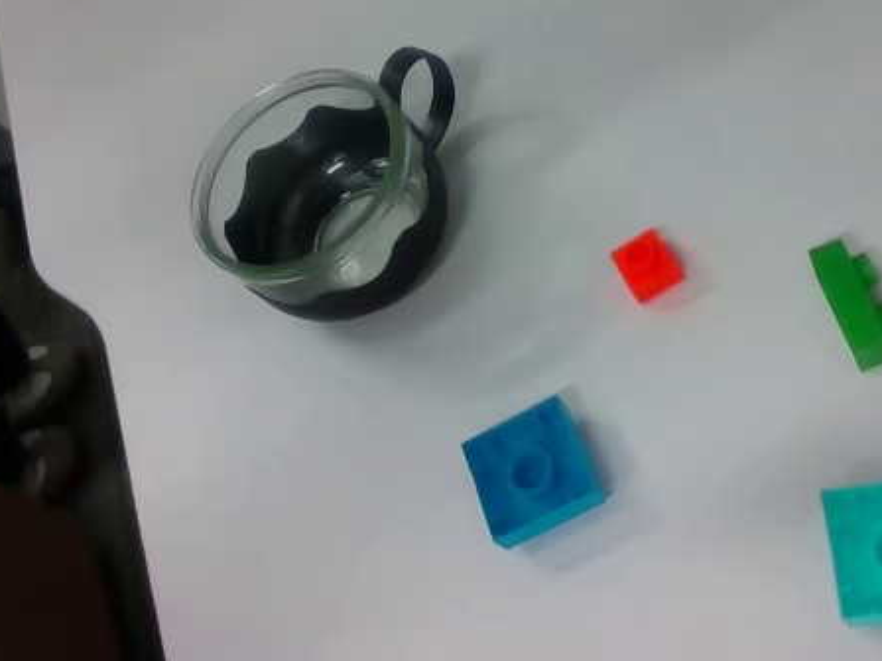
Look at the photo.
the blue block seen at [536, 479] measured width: 3.2 cm.
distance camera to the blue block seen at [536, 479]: 32.8 cm.
